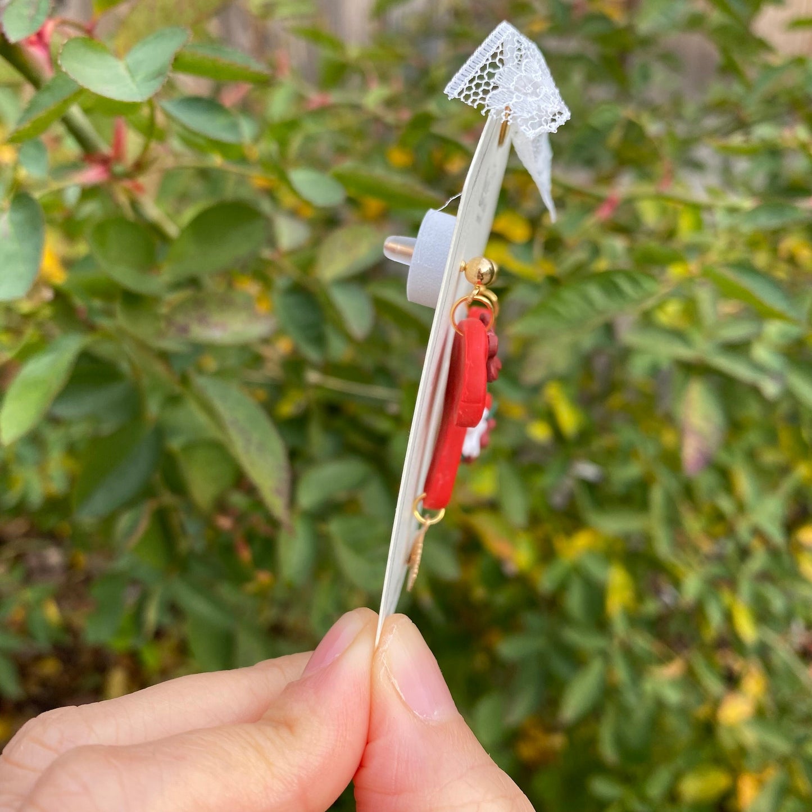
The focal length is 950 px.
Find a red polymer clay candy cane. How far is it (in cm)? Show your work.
Location: (463, 403)
Endpoints: (438, 509), (485, 309)
Apparent span = √((485 − 438)² + (509 − 309)²) = 205 px
True span ≈ 2.7 cm
Distance from the camera = focal length × true span ÷ apparent span = 950 × 2.7 ÷ 205 = 12.5 cm
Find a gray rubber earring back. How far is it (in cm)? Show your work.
Location: (424, 255)
Endpoints: (415, 302), (434, 209)
Apparent span = √((434 − 415)² + (302 − 209)²) = 95 px
True span ≈ 1.3 cm
Distance from the camera = focal length × true span ÷ apparent span = 950 × 1.3 ÷ 95 = 13.0 cm
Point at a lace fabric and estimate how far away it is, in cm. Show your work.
Location: (516, 98)
Endpoints: (488, 36), (554, 217)
Apparent span = √((554 − 488)² + (217 − 36)²) = 193 px
True span ≈ 2.4 cm
Distance from the camera = focal length × true span ÷ apparent span = 950 × 2.4 ÷ 193 = 11.8 cm
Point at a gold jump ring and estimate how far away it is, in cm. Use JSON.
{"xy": [471, 300], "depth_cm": 12.8}
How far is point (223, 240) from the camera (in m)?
0.18
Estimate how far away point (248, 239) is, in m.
0.18
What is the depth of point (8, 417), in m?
0.15
